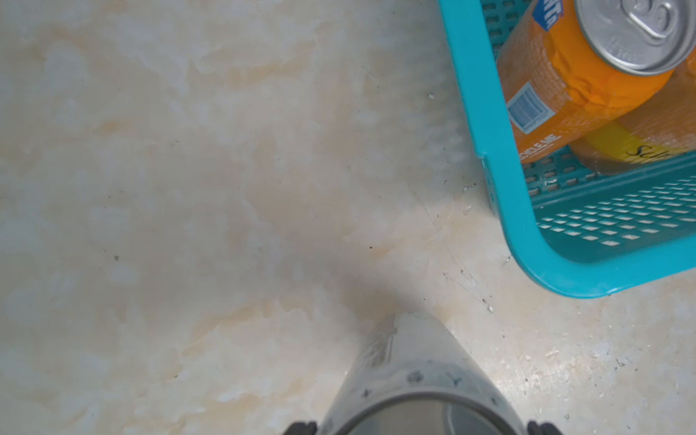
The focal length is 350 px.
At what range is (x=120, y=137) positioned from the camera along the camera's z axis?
242 millimetres

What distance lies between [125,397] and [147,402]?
0.01 m

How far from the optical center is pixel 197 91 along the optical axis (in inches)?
9.56

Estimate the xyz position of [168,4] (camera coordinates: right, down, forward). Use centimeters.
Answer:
(-10.8, -12.4, 24.8)

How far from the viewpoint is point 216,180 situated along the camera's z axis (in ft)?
0.78

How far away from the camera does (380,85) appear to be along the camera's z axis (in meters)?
0.24

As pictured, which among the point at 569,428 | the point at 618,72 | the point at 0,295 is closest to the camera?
the point at 618,72

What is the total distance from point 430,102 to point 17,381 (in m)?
0.29

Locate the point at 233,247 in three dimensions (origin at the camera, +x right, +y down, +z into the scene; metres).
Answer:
(-0.069, 0.018, 0.234)

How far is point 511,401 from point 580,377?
0.05 metres

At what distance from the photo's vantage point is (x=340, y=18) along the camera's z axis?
0.24m

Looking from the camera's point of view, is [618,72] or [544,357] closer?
[618,72]

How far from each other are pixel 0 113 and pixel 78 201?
0.06 meters

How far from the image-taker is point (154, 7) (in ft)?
0.81

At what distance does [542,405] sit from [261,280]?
0.670 ft

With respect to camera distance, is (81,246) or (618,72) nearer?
(618,72)

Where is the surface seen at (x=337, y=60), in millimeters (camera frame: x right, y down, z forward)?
(-4, -97, 240)

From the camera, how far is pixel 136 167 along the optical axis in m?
0.24

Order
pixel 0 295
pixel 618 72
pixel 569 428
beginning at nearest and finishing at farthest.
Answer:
1. pixel 618 72
2. pixel 569 428
3. pixel 0 295

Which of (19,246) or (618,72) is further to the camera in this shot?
(19,246)

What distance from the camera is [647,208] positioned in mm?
176

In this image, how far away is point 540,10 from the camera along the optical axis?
0.14m

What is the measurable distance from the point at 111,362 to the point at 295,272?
0.12m
